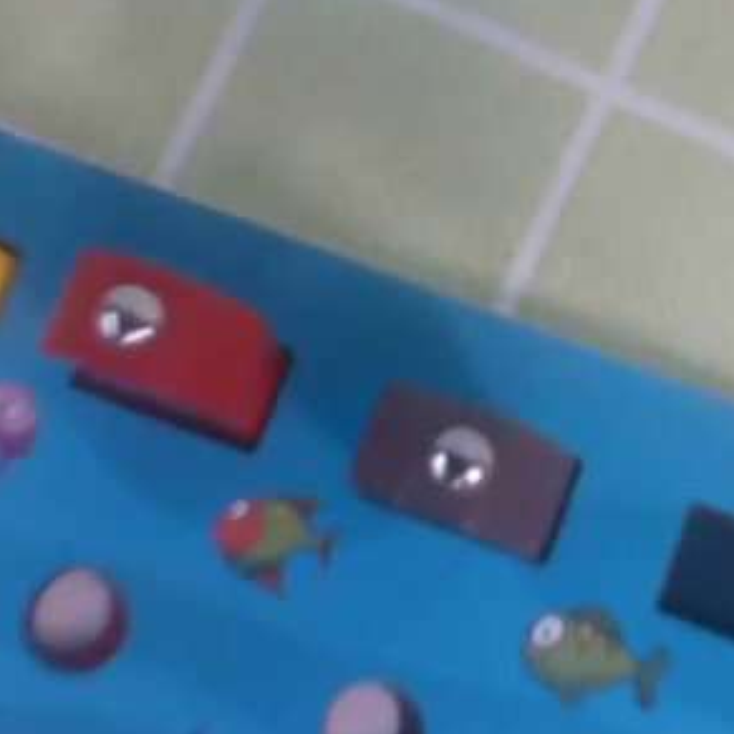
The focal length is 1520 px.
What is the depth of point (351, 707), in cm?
18.9
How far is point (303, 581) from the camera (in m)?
0.192
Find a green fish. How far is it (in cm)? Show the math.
Pixel: (576, 652)
Endpoints: (535, 622), (655, 702)
Apparent size = sqrt((655 - 535)^2 + (702 - 622)^2) = 144 px
Physical size ≈ 1.8 cm
Distance = focal length * physical size / apparent size = 1520 * 1.8 / 144 = 19.0 cm
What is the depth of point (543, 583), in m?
0.192
